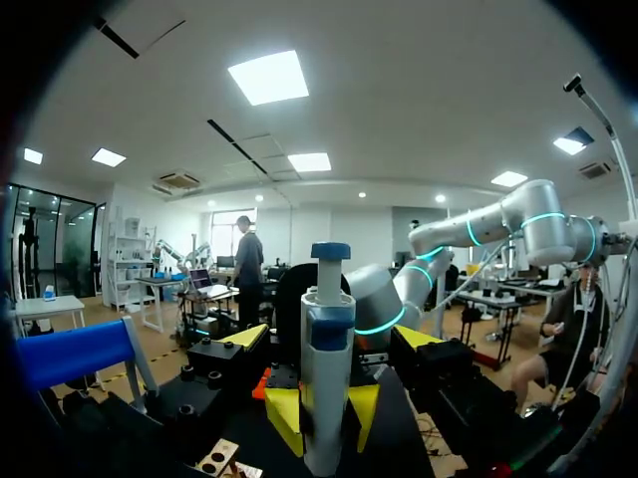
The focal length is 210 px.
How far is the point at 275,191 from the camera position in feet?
13.915

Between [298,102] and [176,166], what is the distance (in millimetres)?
2454

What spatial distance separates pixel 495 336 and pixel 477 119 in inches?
114.97

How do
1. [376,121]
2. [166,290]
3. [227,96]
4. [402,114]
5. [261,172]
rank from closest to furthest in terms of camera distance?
1. [227,96]
2. [402,114]
3. [376,121]
4. [261,172]
5. [166,290]

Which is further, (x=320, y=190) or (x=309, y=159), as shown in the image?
(x=320, y=190)

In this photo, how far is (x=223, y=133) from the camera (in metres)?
2.072

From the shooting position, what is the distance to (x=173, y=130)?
1.731 meters

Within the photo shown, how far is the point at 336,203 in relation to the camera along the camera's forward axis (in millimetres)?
5314

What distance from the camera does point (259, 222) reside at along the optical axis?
549.8 centimetres

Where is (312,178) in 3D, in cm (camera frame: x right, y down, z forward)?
(-31.8, -133.8, 385.3)

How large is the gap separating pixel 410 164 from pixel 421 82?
1.879 meters

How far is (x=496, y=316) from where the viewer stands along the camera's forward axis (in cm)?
313.1

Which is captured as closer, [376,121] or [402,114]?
[402,114]

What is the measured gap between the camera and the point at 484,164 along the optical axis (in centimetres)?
260.0

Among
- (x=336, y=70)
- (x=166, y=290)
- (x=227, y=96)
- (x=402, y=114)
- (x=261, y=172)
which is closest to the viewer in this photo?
(x=336, y=70)

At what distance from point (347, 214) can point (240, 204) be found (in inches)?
110.68

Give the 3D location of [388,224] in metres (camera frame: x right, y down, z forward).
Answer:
(1.546, -0.649, 5.392)

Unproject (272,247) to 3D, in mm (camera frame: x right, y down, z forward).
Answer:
(-1495, -47, 5458)

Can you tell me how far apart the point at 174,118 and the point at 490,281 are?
219.46 inches

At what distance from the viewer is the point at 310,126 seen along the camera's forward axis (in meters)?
2.185

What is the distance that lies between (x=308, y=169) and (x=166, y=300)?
437.9cm

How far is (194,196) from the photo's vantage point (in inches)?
156.21

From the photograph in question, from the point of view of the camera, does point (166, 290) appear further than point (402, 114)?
Yes
